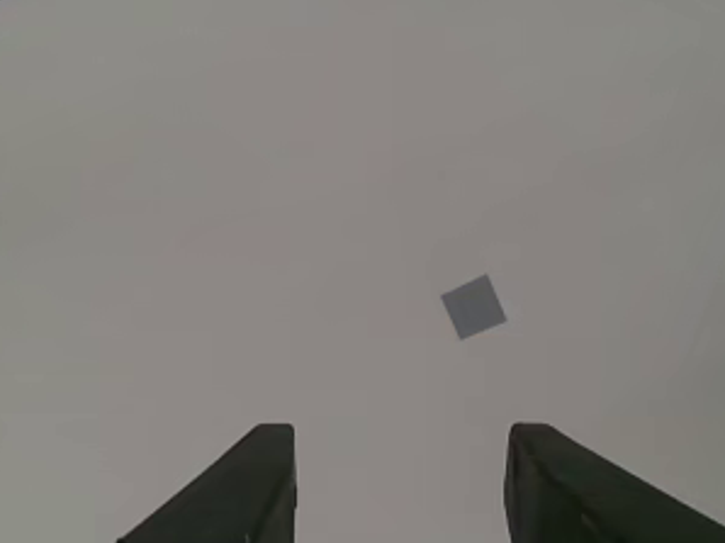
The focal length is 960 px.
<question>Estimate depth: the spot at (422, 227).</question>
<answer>45.5 centimeters</answer>
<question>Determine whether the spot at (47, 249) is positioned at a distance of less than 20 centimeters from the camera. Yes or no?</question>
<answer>no</answer>
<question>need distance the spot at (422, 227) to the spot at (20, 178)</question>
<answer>21.4 centimeters</answer>
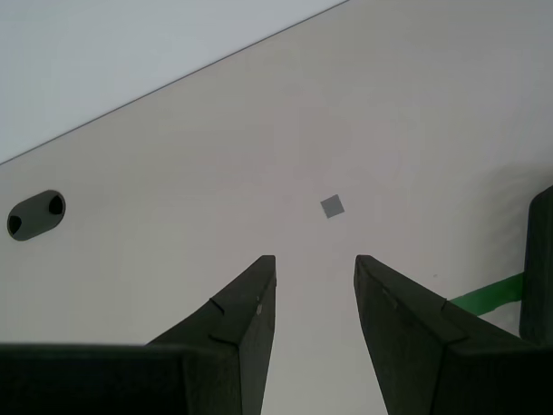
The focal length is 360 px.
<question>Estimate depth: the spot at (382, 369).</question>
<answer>8.3 centimeters</answer>
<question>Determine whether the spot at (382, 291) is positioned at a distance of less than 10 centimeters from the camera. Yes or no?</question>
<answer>yes</answer>
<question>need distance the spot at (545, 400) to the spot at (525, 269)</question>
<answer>41.3 centimeters</answer>
